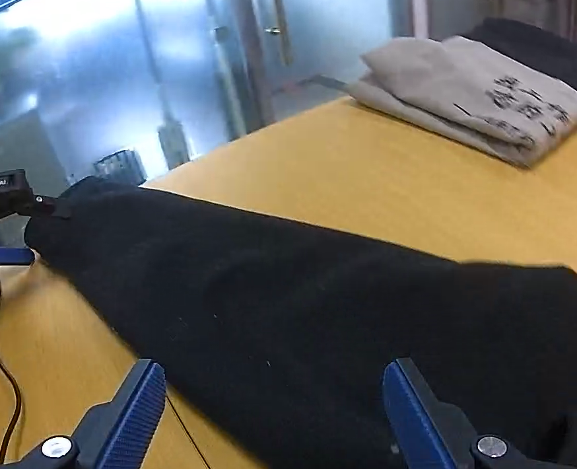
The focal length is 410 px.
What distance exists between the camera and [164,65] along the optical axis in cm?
142.9

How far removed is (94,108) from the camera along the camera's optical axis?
1358 mm

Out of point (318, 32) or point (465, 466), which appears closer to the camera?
point (465, 466)

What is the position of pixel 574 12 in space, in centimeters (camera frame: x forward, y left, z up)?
(276.2, -271.8, 215.8)

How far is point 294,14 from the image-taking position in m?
1.59

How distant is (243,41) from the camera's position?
1.49 metres

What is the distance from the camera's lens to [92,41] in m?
1.22

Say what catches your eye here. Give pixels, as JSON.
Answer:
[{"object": "folded beige garment", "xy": [478, 96]}]

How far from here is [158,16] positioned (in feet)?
4.29

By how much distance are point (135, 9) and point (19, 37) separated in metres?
0.43

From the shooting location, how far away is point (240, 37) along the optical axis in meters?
1.49

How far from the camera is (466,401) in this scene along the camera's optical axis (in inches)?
6.52

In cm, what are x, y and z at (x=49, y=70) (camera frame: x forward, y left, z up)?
(118.2, 82.9, 59.4)

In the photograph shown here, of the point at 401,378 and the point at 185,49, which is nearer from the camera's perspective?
the point at 401,378

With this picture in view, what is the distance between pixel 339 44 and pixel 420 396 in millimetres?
1962

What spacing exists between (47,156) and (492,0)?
2.67 m

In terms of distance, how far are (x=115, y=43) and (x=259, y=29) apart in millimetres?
576

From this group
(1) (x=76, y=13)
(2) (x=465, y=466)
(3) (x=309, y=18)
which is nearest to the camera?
(2) (x=465, y=466)
